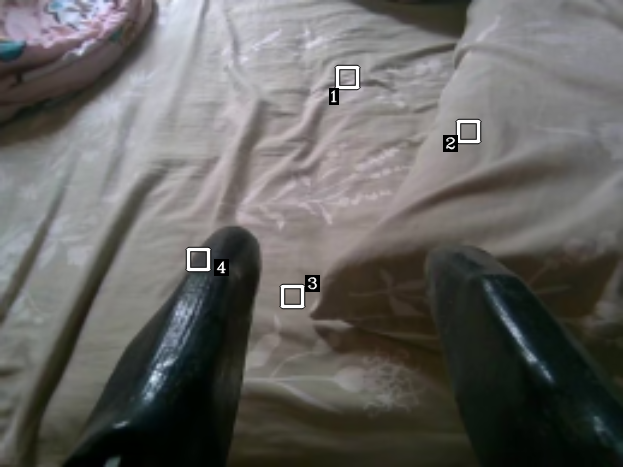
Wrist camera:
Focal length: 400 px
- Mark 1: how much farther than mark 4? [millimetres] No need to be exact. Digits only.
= 524
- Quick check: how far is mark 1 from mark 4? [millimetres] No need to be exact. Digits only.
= 583
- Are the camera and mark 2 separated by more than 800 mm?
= no
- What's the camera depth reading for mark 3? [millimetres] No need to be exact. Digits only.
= 387
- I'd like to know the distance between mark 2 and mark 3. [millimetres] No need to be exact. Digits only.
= 226
